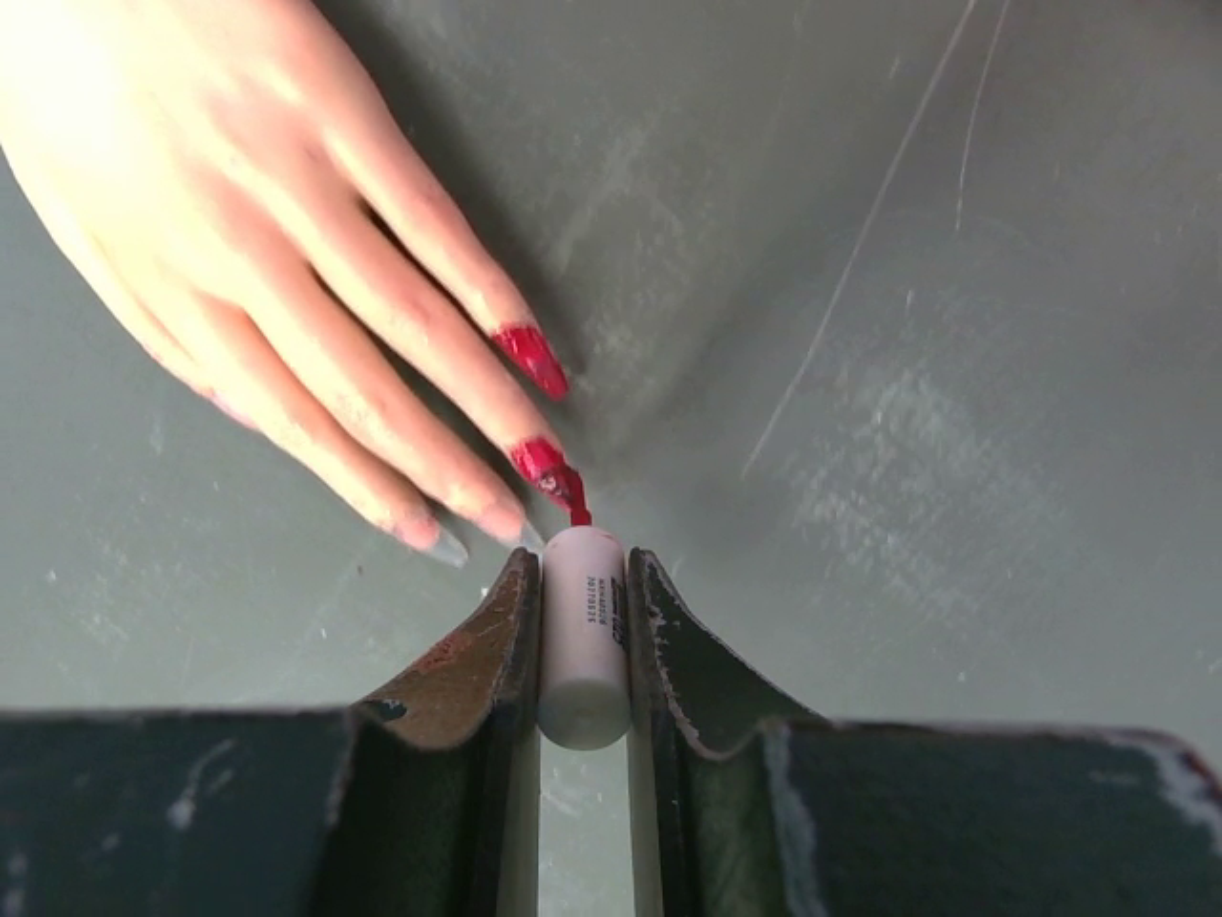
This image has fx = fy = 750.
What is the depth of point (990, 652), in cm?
18.8
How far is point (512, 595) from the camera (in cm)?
11.6
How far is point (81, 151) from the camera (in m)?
0.146
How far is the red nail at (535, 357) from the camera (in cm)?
17.0
